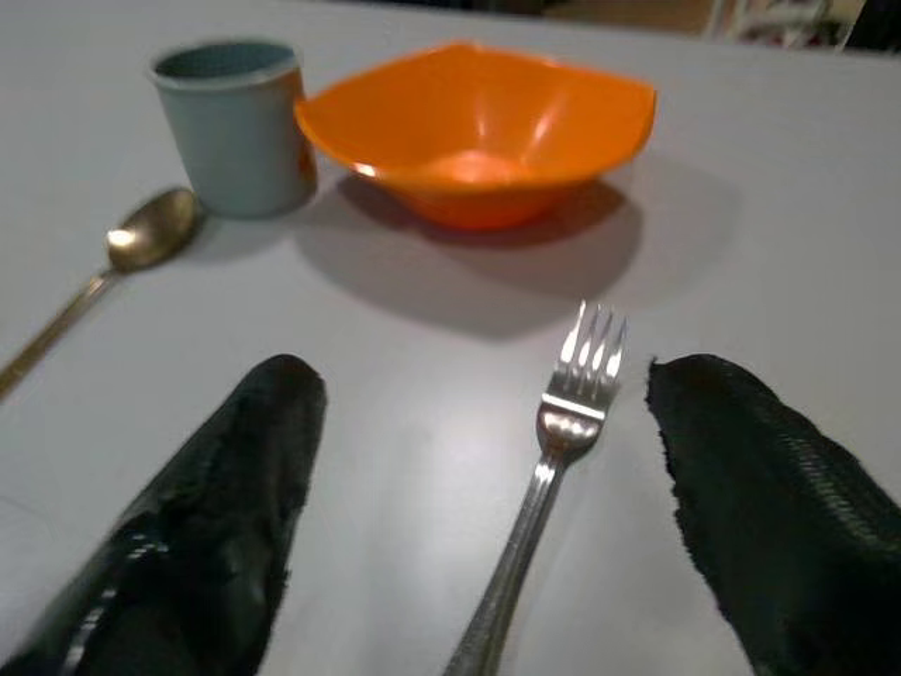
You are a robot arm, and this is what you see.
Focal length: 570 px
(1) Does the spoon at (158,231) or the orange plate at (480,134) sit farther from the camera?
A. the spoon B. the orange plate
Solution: B. the orange plate
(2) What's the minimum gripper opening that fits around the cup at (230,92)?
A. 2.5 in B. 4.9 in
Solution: A. 2.5 in
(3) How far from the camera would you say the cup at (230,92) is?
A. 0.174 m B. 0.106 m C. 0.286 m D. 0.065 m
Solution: C. 0.286 m
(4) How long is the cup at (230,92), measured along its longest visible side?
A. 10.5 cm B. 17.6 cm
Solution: A. 10.5 cm
